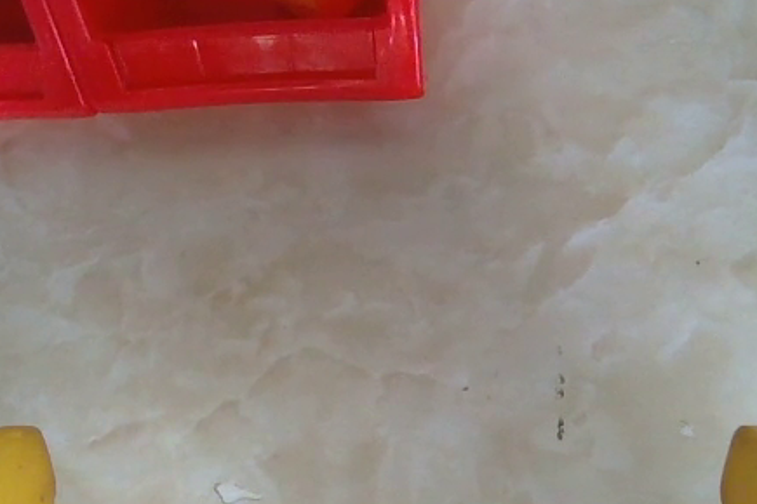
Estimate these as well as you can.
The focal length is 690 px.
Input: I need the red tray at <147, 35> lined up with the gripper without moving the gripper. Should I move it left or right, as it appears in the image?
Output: right
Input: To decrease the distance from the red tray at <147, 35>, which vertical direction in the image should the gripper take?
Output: up
